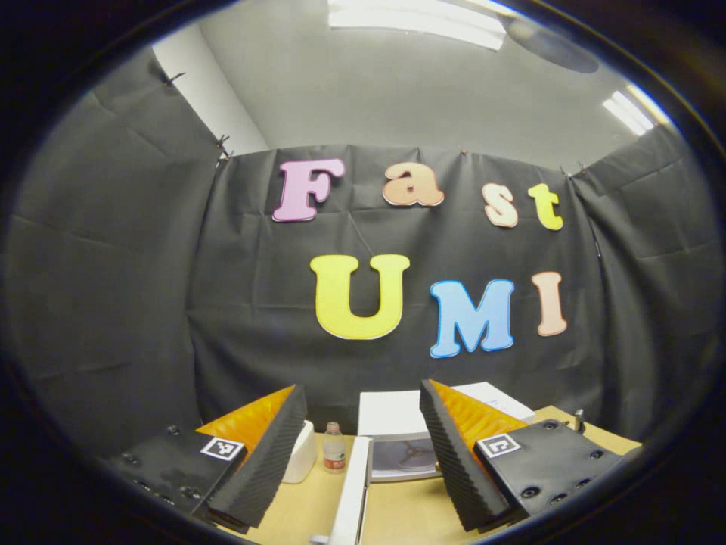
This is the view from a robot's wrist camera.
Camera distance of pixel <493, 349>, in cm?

It's about 77.1 cm away.

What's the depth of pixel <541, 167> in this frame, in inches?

It's 39.7 in away.

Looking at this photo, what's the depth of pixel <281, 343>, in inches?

Depth: 29.9 in.

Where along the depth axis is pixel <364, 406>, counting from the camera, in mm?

The depth is 550 mm.

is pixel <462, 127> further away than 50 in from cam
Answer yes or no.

Yes.

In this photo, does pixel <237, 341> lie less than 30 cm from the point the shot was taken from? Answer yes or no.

No.

